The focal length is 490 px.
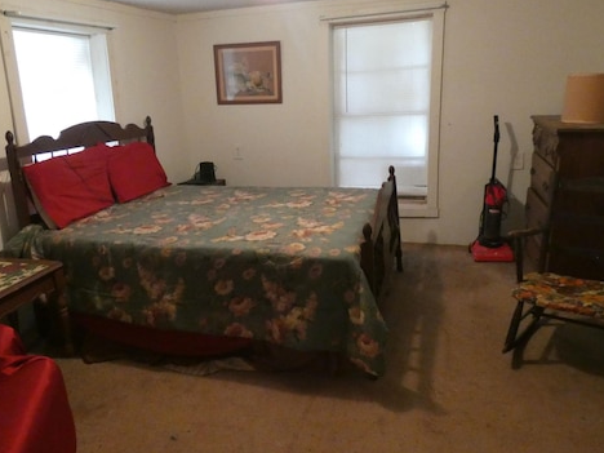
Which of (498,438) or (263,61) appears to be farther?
(263,61)

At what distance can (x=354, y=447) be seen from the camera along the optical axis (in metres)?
2.02

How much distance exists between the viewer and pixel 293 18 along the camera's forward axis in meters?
4.26

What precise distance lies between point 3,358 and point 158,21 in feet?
11.7

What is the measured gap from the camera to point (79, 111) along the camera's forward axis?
12.1 ft

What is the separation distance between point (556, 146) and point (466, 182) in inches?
51.4

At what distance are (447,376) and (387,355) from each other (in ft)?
1.07

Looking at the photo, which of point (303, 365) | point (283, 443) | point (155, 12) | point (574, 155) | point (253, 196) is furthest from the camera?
point (155, 12)

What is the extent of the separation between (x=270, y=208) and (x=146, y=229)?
0.84 m

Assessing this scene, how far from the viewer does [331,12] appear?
13.7ft

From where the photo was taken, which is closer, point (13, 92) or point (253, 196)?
point (13, 92)

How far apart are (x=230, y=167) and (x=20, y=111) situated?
2.18 meters

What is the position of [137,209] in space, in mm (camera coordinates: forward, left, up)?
(3244, 1125, 115)

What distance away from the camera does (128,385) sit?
2.45 meters

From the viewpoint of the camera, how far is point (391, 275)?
3.67m

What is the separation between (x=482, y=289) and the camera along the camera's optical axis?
11.6ft

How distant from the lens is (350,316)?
2.29 m

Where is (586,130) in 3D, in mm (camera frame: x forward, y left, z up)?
(2916, -1640, 555)

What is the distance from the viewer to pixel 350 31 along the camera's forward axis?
14.1 feet

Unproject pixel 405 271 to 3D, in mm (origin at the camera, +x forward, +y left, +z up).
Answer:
(3891, -810, -353)

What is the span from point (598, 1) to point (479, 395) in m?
3.11

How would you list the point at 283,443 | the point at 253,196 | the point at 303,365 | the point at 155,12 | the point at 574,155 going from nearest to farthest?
the point at 283,443 → the point at 303,365 → the point at 574,155 → the point at 253,196 → the point at 155,12

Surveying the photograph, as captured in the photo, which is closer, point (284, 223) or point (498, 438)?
point (498, 438)
